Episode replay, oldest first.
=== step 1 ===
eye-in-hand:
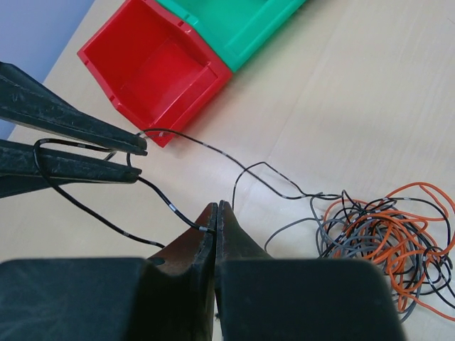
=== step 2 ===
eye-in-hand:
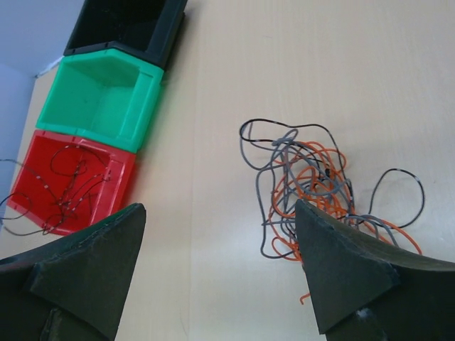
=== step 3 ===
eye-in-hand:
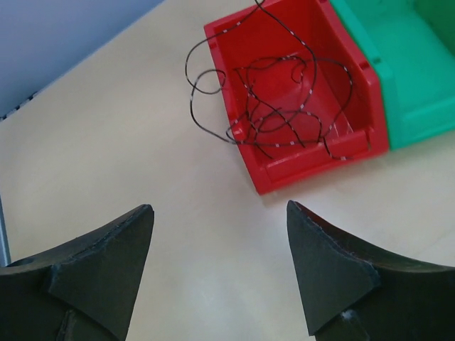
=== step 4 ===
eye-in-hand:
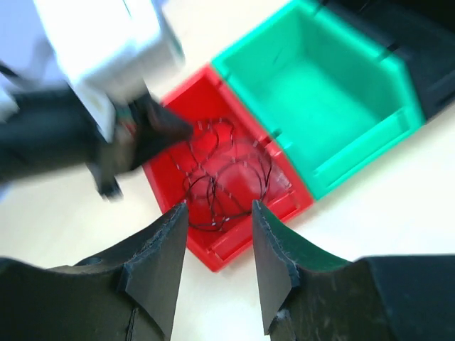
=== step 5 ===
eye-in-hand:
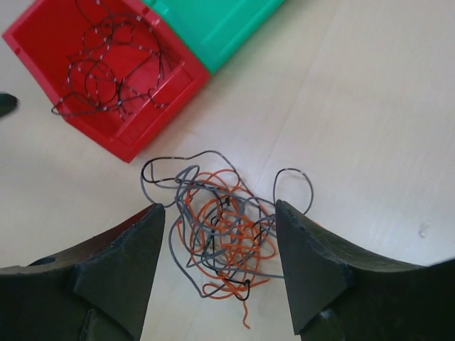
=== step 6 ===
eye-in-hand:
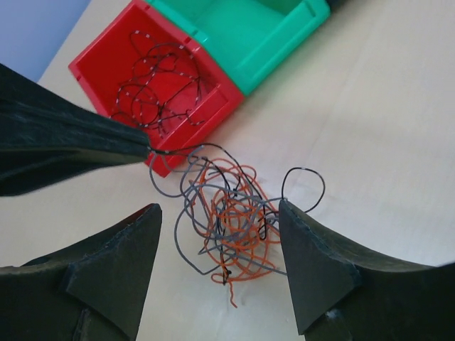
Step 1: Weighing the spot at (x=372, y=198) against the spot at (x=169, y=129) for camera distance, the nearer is the spot at (x=372, y=198).
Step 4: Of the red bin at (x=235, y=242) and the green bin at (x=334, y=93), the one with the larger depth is the green bin.
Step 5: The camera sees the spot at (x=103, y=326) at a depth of 0.078 m.
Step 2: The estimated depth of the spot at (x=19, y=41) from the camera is 0.639 m.
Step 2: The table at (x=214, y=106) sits 0.345 m from the camera.
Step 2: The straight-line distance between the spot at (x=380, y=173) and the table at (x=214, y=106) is 0.201 m.
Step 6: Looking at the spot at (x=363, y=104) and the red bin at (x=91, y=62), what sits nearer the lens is the spot at (x=363, y=104).
